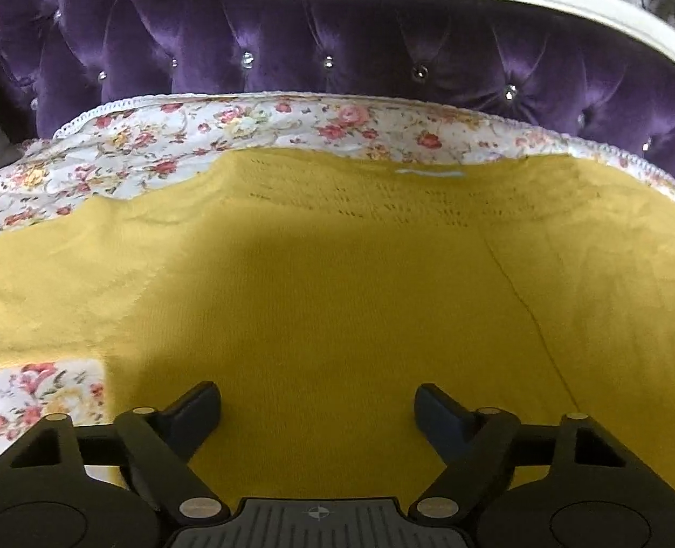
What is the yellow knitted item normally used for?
It is normally worn as clothing on the upper body.
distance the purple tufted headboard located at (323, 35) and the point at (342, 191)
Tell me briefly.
~234 millimeters
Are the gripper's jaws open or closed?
The jaws are open, with a wide gap between them.
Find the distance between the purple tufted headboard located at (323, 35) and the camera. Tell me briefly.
About 376 millimeters.
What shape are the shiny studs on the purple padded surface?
The shiny studs are small and round.
